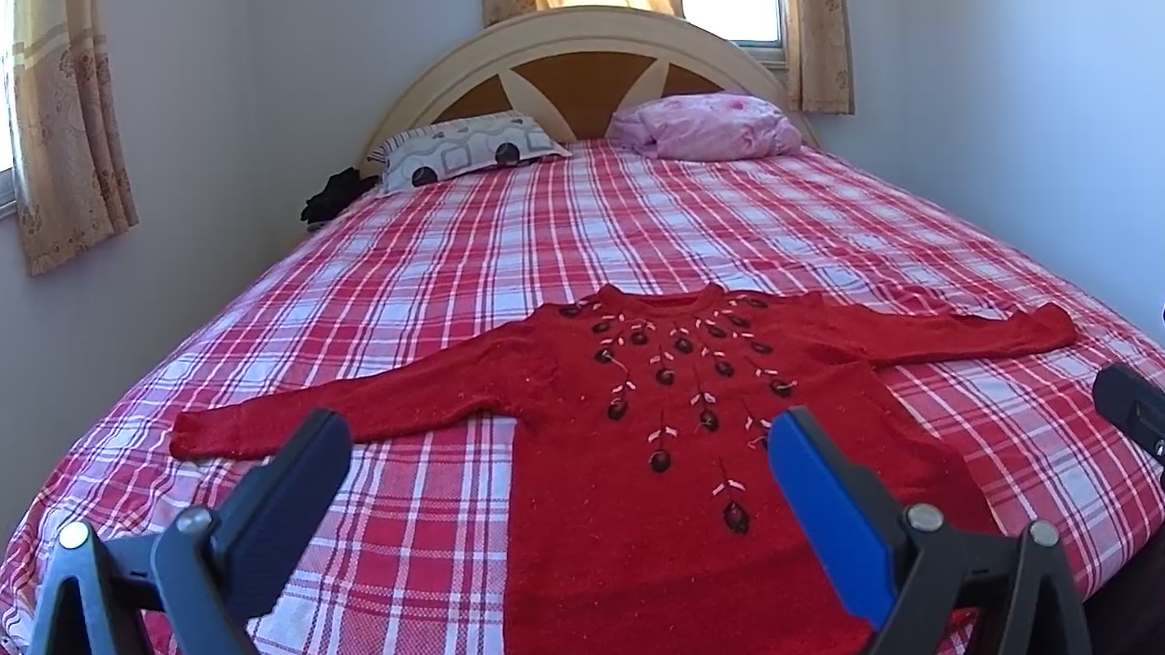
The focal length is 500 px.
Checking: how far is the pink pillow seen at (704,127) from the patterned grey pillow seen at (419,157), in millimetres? That's roughly 907 mm.
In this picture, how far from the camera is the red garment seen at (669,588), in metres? The depth is 0.273 m.
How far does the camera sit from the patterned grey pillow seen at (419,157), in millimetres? The camera is 1495 mm from the patterned grey pillow seen at (419,157).
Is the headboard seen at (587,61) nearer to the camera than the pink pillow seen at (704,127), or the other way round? The closer one is the pink pillow.
